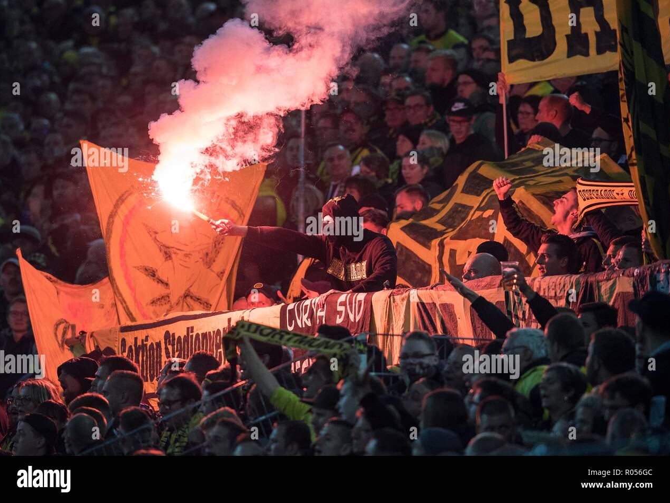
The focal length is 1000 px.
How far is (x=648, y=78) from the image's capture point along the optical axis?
263 inches

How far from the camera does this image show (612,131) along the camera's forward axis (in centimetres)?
915

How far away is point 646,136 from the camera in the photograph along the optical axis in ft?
21.4

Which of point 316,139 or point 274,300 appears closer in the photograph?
point 274,300

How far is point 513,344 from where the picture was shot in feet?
17.2

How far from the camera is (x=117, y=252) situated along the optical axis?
34.7ft

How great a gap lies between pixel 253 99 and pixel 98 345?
3.23 metres

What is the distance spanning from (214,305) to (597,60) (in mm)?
4413

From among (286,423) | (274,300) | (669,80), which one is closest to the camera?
(286,423)

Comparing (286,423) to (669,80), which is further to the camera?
(669,80)

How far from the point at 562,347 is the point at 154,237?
6281 millimetres

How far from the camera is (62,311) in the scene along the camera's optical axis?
37.8 ft

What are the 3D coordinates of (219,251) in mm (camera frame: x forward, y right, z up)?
(10250, -1184, 0)

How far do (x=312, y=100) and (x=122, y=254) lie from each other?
8.99ft

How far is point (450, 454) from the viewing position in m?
4.21

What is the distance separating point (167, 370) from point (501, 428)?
13.8ft

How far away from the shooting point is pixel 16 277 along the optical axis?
43.6ft

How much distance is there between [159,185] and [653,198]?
4.75 meters

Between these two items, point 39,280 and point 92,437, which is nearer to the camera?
point 92,437

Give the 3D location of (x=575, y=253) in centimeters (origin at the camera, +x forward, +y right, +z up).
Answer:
(698, 168, -1)

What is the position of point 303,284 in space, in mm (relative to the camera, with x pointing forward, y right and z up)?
(8828, -276, -290)

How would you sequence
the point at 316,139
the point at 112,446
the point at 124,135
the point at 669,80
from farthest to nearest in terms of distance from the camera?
the point at 124,135, the point at 316,139, the point at 669,80, the point at 112,446

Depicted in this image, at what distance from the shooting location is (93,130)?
52.6 ft
